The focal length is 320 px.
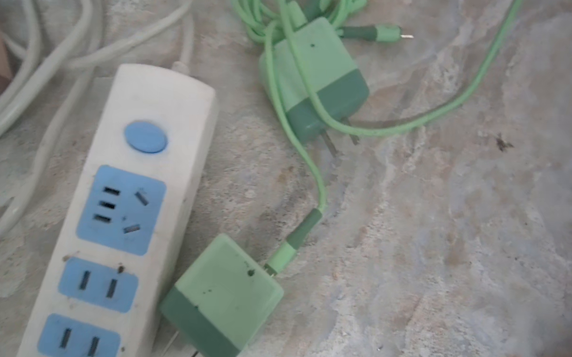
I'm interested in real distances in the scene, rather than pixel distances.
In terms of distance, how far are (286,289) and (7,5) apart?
0.227 m

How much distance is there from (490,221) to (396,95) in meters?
0.082

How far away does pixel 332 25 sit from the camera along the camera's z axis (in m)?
0.195

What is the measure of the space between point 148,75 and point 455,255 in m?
0.179

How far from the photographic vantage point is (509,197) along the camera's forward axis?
0.196 m

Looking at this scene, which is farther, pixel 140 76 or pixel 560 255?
pixel 560 255

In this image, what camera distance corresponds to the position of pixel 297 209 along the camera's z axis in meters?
0.175

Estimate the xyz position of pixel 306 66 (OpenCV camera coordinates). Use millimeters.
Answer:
(8, -50, 167)

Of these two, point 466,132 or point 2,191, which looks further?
point 466,132

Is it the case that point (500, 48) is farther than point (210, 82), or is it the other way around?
point (500, 48)

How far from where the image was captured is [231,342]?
12.8cm

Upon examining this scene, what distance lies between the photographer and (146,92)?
149 millimetres

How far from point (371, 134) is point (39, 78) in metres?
0.168

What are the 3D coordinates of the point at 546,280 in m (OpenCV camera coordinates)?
(0.133, 0.051, 0.186)

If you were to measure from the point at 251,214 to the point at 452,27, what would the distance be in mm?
163

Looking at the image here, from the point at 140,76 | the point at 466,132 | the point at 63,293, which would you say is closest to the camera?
the point at 63,293

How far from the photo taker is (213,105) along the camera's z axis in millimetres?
157

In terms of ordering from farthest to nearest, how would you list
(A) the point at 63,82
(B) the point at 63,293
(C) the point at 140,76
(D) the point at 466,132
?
(D) the point at 466,132
(A) the point at 63,82
(C) the point at 140,76
(B) the point at 63,293

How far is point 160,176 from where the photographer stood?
0.459 feet

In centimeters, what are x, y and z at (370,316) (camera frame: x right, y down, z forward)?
(4.2, 6.7, 16.6)

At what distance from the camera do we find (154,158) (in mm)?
142

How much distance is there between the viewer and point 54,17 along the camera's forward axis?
0.183 meters

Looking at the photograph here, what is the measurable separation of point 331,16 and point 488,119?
105 millimetres
